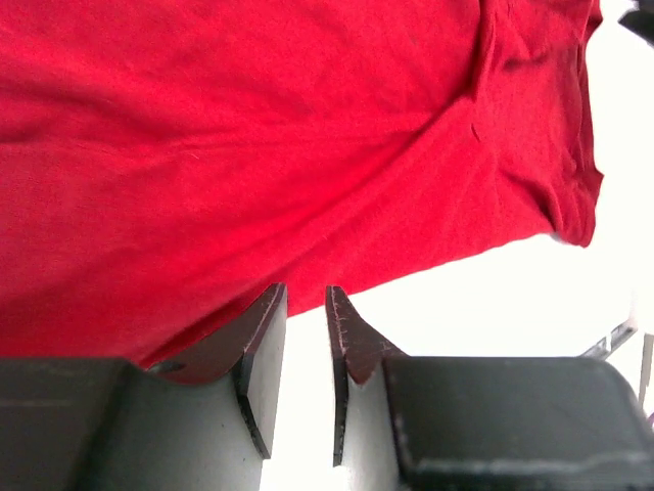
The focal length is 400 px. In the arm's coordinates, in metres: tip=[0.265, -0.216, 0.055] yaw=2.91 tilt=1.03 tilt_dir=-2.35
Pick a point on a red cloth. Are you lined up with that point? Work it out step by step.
Red cloth: at (202, 152)
Spot straight below the gripper: (304, 294)
Gap right in the image ≈ -0.020 m
Gap up in the image ≈ 0.055 m
Image right, in the arm's axes = (cos(yaw), sin(yaw)) = (cos(2.91), sin(2.91)) = (-0.973, 0.230)
Image up, in the arm's axes = (-sin(yaw), cos(yaw)) = (-0.230, -0.973)
Move = gap right × image right + gap up × image up = -0.020 × (-0.973, 0.230) + 0.055 × (-0.230, -0.973) = (0.007, -0.058) m
Target = tip + move = (0.265, -0.216) + (0.007, -0.058) = (0.272, -0.274) m
Length of the move = √(0.007² + (-0.058)²) = 0.058 m
Lined up (within 0.02 m)? 0.058 ≥ 0.02, so no
